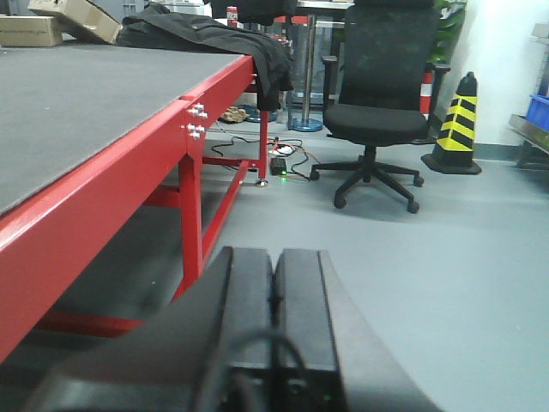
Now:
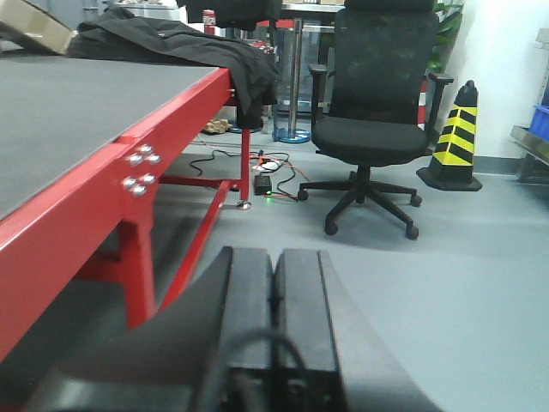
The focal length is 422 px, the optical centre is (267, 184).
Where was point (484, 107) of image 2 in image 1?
[483, 97]
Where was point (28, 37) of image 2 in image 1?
[85, 28]
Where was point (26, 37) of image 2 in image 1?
[83, 28]
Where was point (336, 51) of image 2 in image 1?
[347, 46]
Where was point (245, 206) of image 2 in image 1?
[262, 183]
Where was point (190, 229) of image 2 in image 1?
[214, 201]
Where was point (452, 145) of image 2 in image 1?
[453, 132]
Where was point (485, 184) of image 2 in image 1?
[484, 168]
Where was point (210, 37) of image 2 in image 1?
[236, 29]
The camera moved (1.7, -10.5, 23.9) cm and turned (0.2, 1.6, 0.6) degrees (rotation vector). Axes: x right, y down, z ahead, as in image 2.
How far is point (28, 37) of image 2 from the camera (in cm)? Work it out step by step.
In image 1: (85, 28)
Lens distortion: small
With the camera's turn undone = (85, 28) rotated by (-0.2, -1.6, -0.6) degrees = (69, 30)
Parallax in x = 69 - 28 = 41 px
Pixels from centre = 69 - 267 = -198 px
Depth = (focal length * move right - pixels from centre * move ahead) / parallax = (422 * 1.7 - (-198) * 23.9) / 41 = (717.4 - (-4732.2)) / 41 = 5449.6 / 41 = 132.9 cm
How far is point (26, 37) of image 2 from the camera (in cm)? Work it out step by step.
In image 1: (83, 28)
Lens distortion: small
With the camera's turn undone = (83, 28) rotated by (-0.2, -1.6, -0.6) degrees = (67, 30)
Parallax in x = 67 - 26 = 41 px
Pixels from centre = 67 - 267 = -200 px
Depth = (focal length * move right - pixels from centre * move ahead) / parallax = (422 * 1.7 - (-200) * 23.9) / 41 = (717.4 - (-4780)) / 41 = 5497.4 / 41 = 134.1 cm
